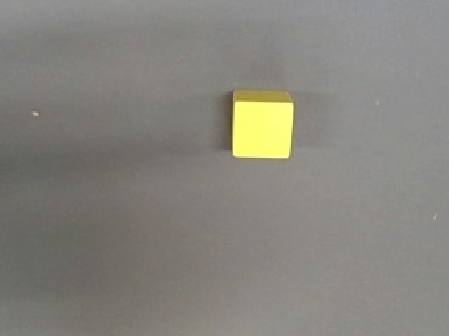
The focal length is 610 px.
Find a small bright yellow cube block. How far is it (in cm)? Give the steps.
Pixel: (260, 111)
Opposite edges: (261, 156), (264, 89)
Span in the image = √((264 - 261)² + (156 - 89)²) = 67 px
Actual span ≈ 5.9 cm
Distance = focal length · actual span / span in the image = 610 · 5.9 / 67 = 53.7 cm
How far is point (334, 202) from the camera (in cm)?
57.8
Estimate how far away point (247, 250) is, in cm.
59.7
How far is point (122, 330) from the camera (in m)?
0.631
